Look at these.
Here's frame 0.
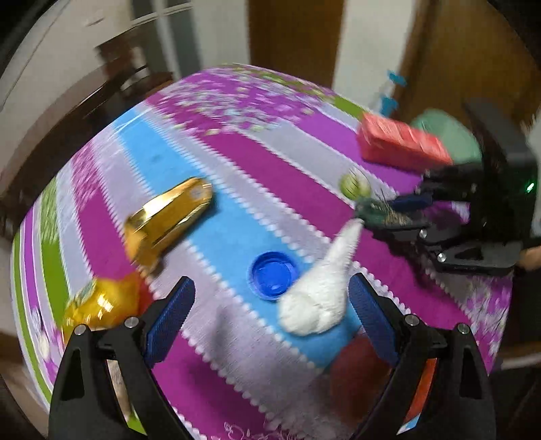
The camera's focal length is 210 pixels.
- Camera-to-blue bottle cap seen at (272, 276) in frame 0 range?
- That's 16.3 centimetres.
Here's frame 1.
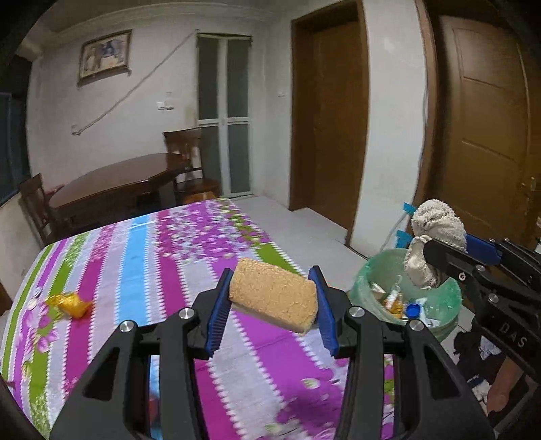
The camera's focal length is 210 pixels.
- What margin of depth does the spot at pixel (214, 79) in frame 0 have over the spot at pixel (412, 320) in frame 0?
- The spot at pixel (214, 79) in frame 0 is farther by 29.4 centimetres.
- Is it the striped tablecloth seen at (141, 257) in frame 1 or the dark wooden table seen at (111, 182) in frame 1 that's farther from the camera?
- My answer is the dark wooden table.
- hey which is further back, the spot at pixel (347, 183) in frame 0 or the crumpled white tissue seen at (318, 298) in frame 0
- The spot at pixel (347, 183) in frame 0, it's more distant.
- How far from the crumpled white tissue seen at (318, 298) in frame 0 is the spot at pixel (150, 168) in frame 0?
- Roughly 24.6 centimetres.
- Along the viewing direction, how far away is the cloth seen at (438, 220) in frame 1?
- That's 11.4 centimetres.
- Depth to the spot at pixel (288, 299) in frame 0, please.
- Approximately 12.6 centimetres.
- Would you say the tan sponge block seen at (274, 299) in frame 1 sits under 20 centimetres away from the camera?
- yes
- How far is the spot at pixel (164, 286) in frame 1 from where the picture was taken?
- About 31.8 centimetres from the camera.
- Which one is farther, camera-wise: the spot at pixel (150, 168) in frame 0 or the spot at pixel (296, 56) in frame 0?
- The spot at pixel (296, 56) in frame 0 is further.
